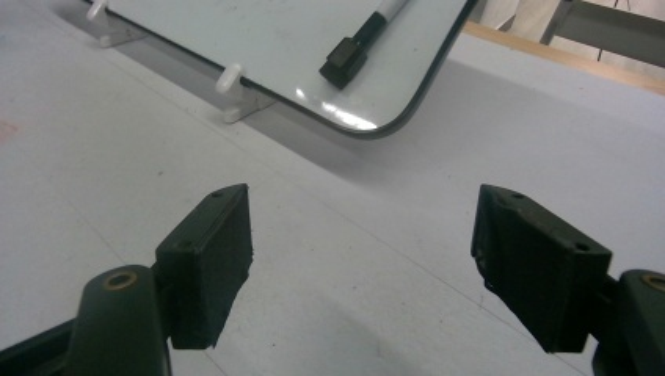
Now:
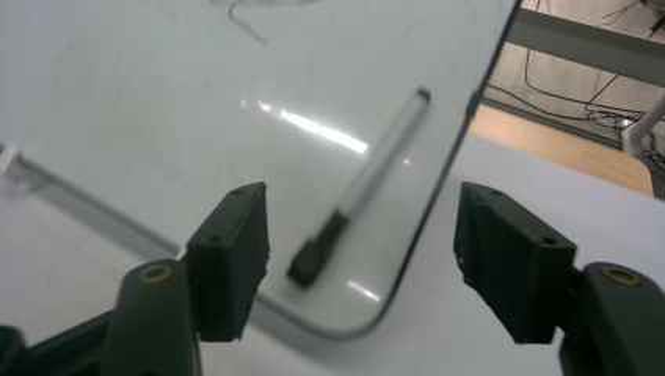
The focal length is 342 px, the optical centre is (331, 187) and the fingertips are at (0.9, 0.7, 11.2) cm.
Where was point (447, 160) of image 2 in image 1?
out of view
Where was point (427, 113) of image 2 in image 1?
out of view
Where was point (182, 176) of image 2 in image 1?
[239, 9]
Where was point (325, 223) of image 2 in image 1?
[364, 21]
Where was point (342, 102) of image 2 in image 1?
out of view
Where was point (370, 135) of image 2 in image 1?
out of view
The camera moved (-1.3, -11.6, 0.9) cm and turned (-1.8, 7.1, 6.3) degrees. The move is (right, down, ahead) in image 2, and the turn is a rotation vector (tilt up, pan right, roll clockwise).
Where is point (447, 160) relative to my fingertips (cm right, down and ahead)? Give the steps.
In image 1: out of view, so can't triangulate
Depth by eye ~ 17.5 cm
Right of the camera = (x - centre x) * depth / focal length = (447 - 331) * 17.5 / 342 = 5.9 cm
Down from the camera = (y - centre y) * depth / focal length = (160 - 187) * 17.5 / 342 = -1.4 cm
Offset = (right, down, depth) - fingertips = (5.9, -1.4, 17.5) - (0.9, 0.7, 11.2) = (5.0, -2.1, 6.3) cm
Is that point where the fingertips would close? no
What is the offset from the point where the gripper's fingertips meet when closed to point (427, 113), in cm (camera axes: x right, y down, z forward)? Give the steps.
In image 1: out of view, so can't triangulate
Depth by eye ~ 18.0 cm
Right of the camera = (x - centre x) * depth / focal length = (427 - 331) * 18.0 / 342 = 5.1 cm
Down from the camera = (y - centre y) * depth / focal length = (113 - 187) * 18.0 / 342 = -3.9 cm
Offset = (right, down, depth) - fingertips = (5.1, -3.9, 18.0) - (0.9, 0.7, 11.2) = (4.2, -4.6, 6.8) cm
Is that point where the fingertips would close? no
